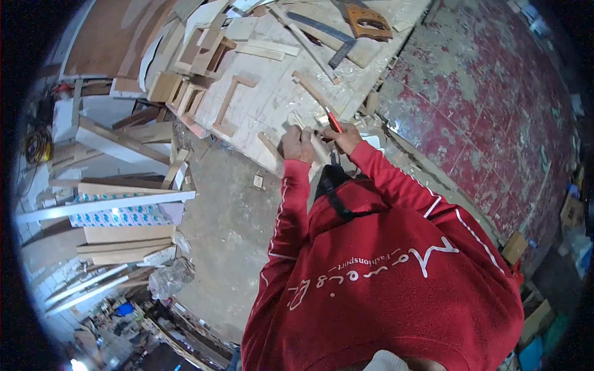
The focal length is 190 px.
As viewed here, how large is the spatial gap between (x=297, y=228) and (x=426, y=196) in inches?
10.49

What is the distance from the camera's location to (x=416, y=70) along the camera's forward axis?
2.774 feet

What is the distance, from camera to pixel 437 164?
0.996 metres

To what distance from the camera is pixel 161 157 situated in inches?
60.90

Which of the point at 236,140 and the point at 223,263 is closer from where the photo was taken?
the point at 236,140

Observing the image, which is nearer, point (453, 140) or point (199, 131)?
point (199, 131)

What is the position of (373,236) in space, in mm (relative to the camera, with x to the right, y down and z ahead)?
(105, 70, 283)

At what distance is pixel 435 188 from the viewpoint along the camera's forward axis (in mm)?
1148

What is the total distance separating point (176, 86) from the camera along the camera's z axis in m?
0.536

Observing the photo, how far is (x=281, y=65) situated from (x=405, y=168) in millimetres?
1020

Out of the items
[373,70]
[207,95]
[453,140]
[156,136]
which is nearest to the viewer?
[373,70]

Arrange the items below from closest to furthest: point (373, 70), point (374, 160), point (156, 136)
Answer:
point (374, 160) → point (373, 70) → point (156, 136)

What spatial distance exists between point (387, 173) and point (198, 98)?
67.2 centimetres

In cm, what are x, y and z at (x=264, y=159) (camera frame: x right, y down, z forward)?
(-13.6, -10.5, 59.0)

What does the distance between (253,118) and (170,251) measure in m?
2.350

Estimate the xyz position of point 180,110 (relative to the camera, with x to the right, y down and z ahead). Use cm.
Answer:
(-45.2, -29.1, 52.2)

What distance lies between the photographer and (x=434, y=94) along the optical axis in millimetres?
864

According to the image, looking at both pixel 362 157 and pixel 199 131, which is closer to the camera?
pixel 362 157

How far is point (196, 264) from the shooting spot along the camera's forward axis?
1.993 metres

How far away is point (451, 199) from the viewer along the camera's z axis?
1077mm

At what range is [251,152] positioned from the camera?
0.590 meters

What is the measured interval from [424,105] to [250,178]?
1.359 metres

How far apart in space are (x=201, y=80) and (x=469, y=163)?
1.576 m
